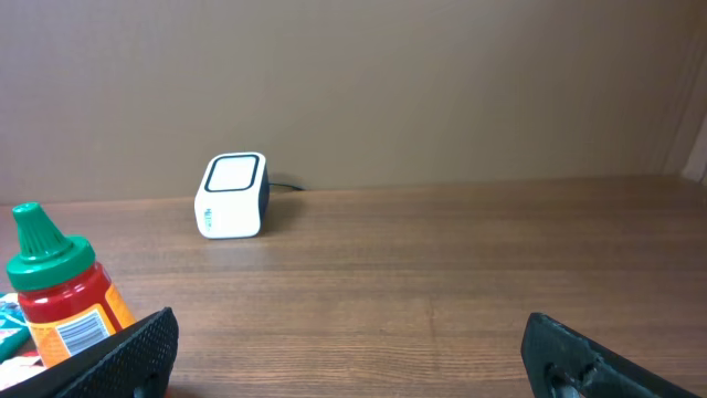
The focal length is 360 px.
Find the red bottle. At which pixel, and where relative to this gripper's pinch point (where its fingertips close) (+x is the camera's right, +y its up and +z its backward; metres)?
(55, 293), offset (-0.167, -0.020, -0.107)

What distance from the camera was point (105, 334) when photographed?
0.716 ft

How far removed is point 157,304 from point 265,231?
0.566 ft

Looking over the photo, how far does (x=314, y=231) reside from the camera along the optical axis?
1.689 feet

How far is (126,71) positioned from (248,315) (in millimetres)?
455

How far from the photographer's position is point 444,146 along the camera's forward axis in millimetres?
614

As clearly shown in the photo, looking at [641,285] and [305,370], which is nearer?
[305,370]

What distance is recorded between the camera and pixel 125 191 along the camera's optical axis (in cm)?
65.9

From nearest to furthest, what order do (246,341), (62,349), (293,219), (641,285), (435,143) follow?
(62,349) < (246,341) < (641,285) < (293,219) < (435,143)

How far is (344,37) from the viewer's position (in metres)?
0.540

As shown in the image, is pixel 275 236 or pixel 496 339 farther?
pixel 275 236

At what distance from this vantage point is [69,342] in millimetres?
208

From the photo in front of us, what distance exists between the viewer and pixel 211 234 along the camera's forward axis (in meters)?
0.506

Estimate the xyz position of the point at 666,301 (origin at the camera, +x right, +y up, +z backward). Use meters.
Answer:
(0.316, -0.103, -0.354)

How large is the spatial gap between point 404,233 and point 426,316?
6.17 inches

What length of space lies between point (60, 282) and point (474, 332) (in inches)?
12.49

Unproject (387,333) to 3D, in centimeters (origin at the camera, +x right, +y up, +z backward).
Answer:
(3.5, -12.7, -33.6)

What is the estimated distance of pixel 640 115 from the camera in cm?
58.7
